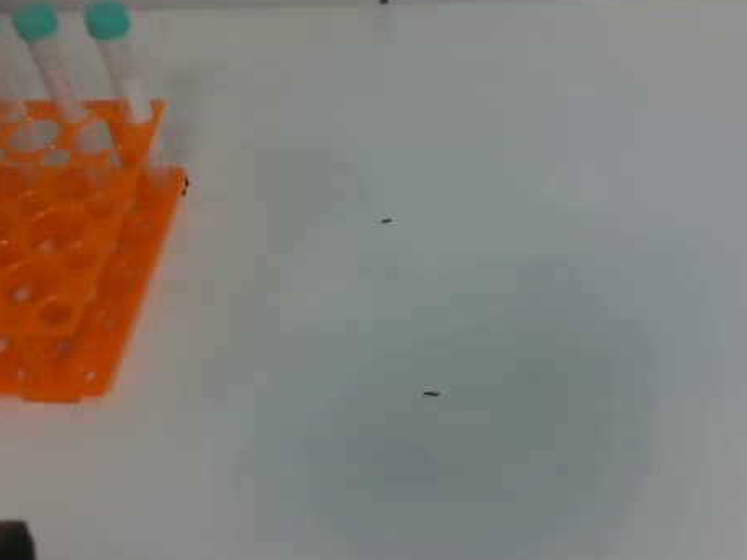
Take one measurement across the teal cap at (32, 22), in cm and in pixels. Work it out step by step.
Physical size ≈ 2.2 cm
Endpoints: (15, 29), (55, 13)
Apparent size = √((55 − 15)² + (29 − 13)²) = 43 px
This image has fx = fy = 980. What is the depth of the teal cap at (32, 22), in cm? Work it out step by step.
Distance = focal length × physical size / apparent size = 980 × 2.2 / 43 = 50.1 cm
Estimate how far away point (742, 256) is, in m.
0.514
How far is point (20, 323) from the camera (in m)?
0.451
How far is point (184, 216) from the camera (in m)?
0.578
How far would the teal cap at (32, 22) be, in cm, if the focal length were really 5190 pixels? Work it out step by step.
Distance = focal length × physical size / apparent size = 5190 × 2.2 / 43 = 265.5 cm
